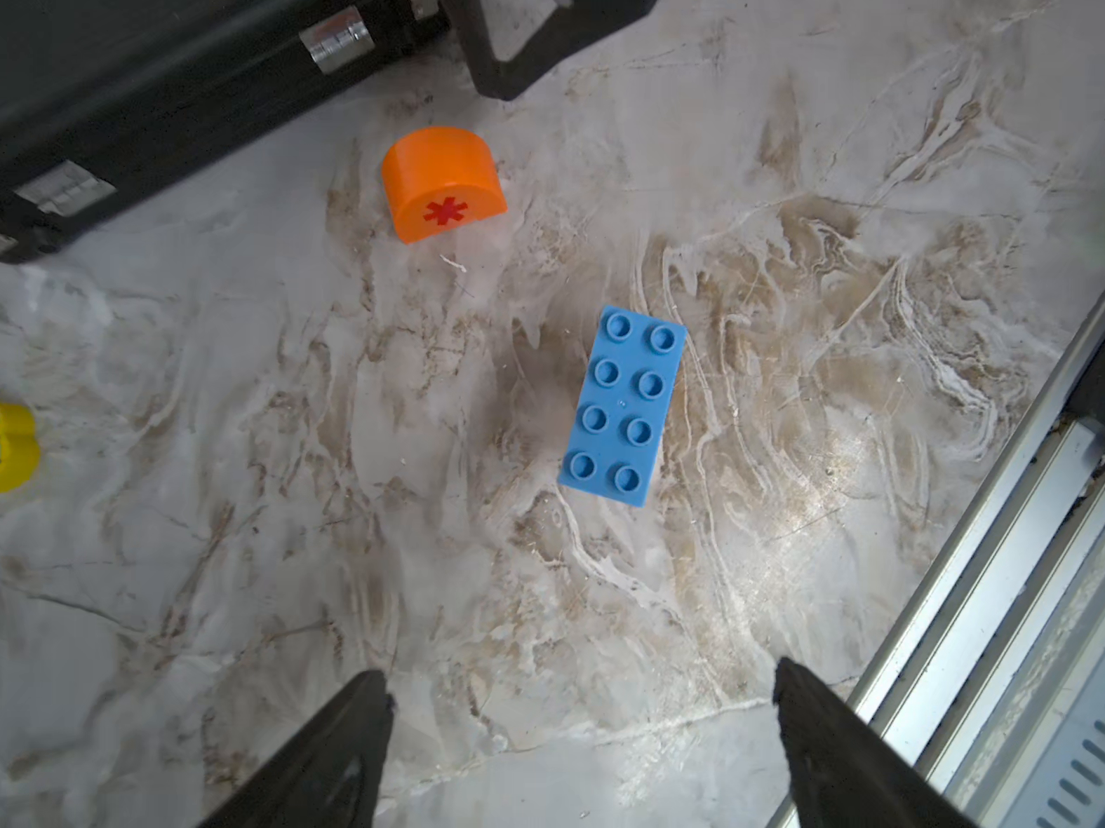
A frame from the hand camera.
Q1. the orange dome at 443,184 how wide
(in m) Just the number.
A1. 0.06

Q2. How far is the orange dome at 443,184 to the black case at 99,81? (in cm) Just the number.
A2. 16

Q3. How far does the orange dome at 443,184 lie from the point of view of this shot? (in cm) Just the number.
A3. 24

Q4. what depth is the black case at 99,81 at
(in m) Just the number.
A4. 0.22

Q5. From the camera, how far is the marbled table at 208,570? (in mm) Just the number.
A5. 265

